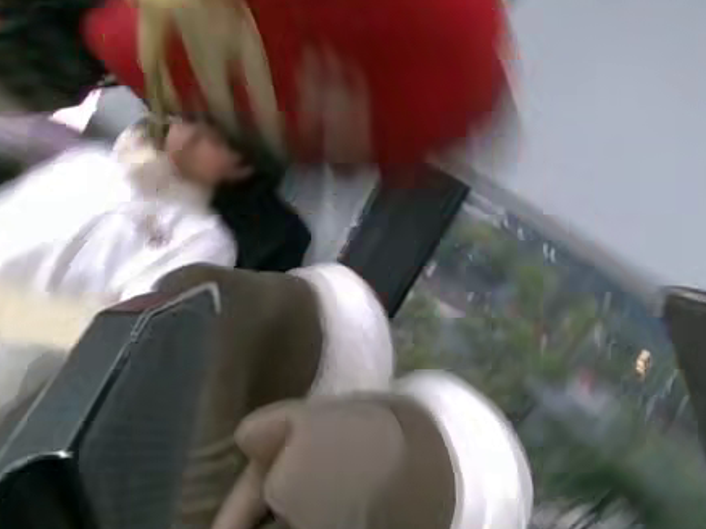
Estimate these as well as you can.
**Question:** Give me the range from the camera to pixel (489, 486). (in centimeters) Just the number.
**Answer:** 23.3

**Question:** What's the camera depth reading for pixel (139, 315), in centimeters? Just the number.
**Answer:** 7.9

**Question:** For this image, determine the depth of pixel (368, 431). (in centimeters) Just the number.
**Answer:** 22.9

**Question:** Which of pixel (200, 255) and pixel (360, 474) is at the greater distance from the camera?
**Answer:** pixel (200, 255)

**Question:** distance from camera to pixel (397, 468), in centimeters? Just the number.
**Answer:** 22.3

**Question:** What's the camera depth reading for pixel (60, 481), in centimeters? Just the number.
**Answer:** 6.0

